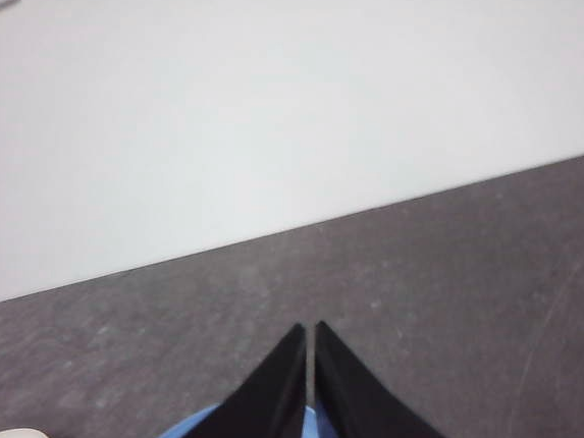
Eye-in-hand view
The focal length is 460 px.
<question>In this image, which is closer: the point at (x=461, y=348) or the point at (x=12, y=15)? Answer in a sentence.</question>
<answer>The point at (x=461, y=348) is nearer.</answer>
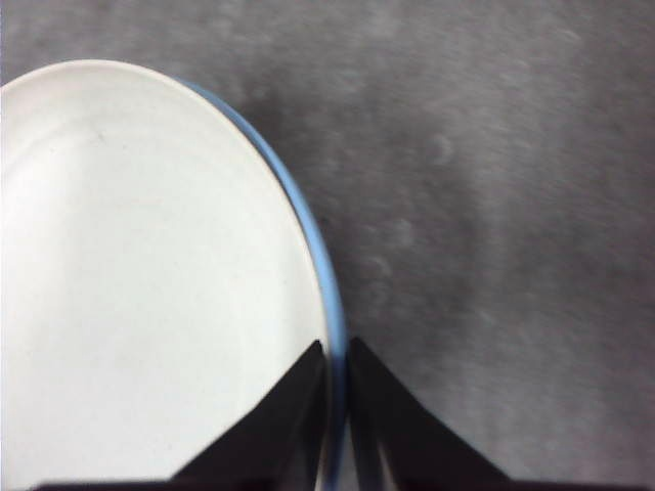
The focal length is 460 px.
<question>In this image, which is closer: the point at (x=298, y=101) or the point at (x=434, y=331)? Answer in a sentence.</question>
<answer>The point at (x=434, y=331) is nearer.</answer>
